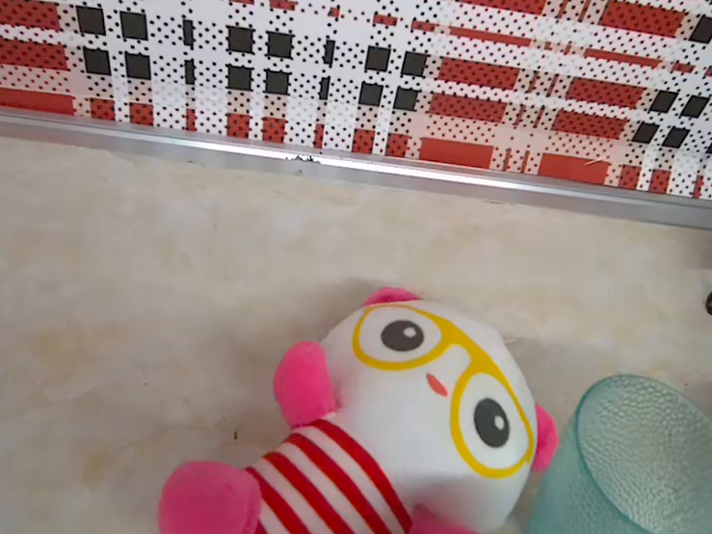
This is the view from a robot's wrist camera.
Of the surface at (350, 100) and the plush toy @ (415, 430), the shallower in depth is the plush toy @ (415, 430).
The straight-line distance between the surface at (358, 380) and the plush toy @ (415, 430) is 0.036m.
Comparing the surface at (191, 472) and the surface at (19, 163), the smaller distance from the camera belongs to the surface at (191, 472).
